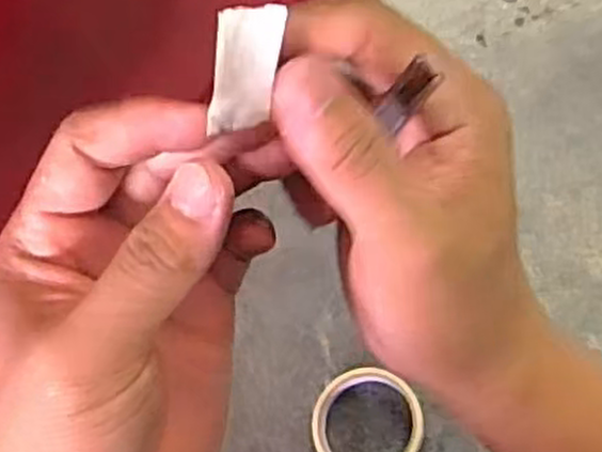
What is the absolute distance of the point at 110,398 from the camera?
0.222m

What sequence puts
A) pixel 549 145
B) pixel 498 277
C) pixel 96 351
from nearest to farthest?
1. pixel 96 351
2. pixel 498 277
3. pixel 549 145

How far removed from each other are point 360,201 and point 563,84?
2.062 ft

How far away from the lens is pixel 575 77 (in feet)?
2.595

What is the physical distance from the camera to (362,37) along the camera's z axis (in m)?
0.242

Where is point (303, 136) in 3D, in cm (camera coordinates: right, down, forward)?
(0.1, -2.4, 21.7)

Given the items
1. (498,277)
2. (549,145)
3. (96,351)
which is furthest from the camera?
(549,145)

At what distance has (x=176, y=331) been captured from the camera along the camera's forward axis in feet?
0.925

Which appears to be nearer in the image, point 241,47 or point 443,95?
point 241,47

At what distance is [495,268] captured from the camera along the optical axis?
0.792 ft

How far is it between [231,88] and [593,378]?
0.156 meters

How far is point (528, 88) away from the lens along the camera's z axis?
79.4cm

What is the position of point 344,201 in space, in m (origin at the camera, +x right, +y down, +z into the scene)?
(0.012, -0.007, 0.226)

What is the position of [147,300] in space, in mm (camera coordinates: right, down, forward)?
(-40, 19, 221)

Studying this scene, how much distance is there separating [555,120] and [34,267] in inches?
24.78

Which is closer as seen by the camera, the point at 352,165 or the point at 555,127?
the point at 352,165

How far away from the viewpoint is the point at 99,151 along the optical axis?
0.244 m

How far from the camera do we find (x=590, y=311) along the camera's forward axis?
0.723m

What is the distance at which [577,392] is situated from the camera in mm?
277

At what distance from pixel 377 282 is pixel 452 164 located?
0.142 feet

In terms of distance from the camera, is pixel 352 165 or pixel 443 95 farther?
pixel 443 95

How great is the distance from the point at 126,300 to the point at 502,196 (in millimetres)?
112

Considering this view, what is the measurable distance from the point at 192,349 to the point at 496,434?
110mm
